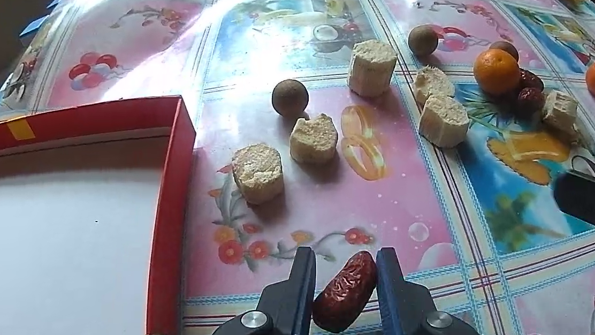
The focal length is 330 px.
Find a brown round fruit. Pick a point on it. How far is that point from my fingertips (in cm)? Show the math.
Where the fingertips would meet: pixel (343, 266), depth: about 13.1 cm
Brown round fruit: pixel (289, 97), depth: about 17.7 cm
Forward = object depth - fingertip depth = 17.7 - 13.1 = 4.6 cm
Right of the fingertips: about -3.0 cm
Down from the fingertips: about -8.1 cm
Straight-line distance = sqrt(forward^2 + right^2 + down^2) = sqrt(4.6^2 + (-3.0)^2 + (-8.1)^2) = 9.8 cm
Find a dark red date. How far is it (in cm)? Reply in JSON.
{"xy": [340, 303], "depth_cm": 10.3}
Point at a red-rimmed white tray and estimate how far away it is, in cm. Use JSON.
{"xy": [96, 230], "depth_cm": 13.5}
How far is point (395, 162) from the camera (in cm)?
17.5
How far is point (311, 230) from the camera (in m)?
0.15
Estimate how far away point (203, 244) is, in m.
0.14
